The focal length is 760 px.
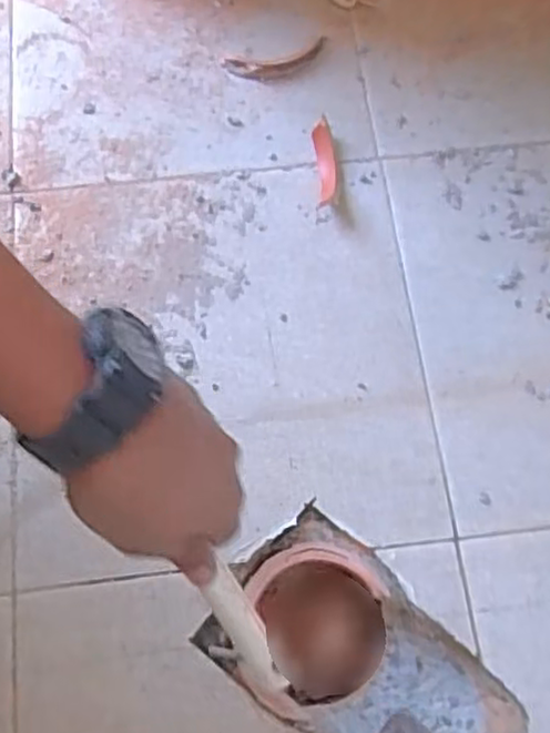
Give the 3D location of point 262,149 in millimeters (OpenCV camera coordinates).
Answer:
(-11, -183, 617)

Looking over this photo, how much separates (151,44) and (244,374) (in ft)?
1.045

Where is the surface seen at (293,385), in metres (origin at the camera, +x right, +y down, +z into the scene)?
(0.013, 0.012, 0.563)

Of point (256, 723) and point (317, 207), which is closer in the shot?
point (256, 723)

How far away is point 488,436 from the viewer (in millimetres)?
563

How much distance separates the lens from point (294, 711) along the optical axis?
523 mm

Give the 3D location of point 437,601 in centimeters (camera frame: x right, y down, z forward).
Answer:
(10.9, 15.6, 53.5)

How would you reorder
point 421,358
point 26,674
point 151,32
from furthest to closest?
point 151,32
point 421,358
point 26,674

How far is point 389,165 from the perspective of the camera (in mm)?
625

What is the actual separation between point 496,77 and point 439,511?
0.379 meters

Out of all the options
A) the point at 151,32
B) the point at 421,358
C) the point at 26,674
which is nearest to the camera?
the point at 26,674

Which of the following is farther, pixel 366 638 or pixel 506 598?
pixel 366 638

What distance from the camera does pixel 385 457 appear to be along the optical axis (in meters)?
0.554

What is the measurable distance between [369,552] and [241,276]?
0.222 metres

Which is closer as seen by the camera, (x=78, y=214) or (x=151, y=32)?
(x=78, y=214)

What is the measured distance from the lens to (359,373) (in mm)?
570

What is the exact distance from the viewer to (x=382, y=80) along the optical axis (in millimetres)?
645

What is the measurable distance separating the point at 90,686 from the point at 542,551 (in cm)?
31.4

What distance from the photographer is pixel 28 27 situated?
650mm

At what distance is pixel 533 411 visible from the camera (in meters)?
0.570

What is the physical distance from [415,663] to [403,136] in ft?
1.349

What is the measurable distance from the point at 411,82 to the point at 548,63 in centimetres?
12.6

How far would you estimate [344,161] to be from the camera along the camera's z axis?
2.029 ft
